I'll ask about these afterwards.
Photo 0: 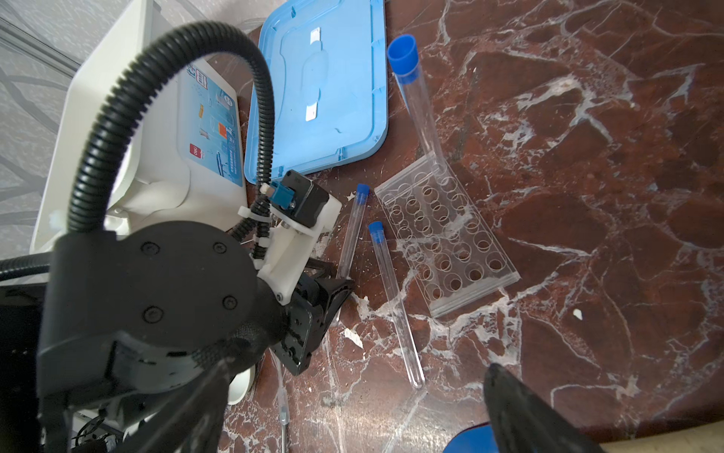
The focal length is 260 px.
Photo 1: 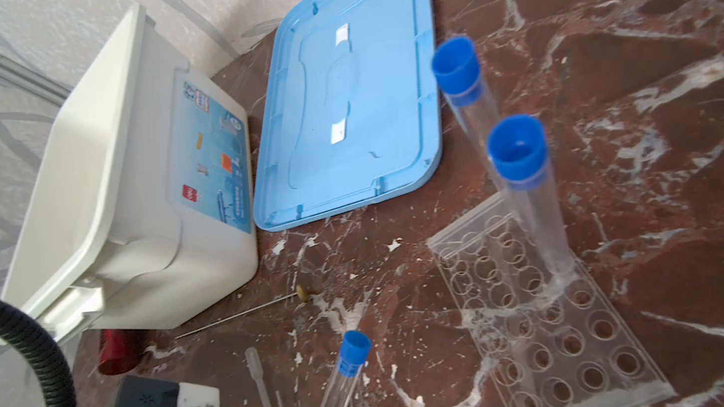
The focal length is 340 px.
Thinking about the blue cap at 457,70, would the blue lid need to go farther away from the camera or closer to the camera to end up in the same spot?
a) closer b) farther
a
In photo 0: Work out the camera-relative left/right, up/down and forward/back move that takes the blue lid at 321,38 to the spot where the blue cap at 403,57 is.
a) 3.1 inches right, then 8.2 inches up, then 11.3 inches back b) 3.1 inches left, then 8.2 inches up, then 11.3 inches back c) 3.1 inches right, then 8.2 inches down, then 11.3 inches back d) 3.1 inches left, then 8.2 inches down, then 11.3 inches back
c
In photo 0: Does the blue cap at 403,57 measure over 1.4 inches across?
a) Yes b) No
b
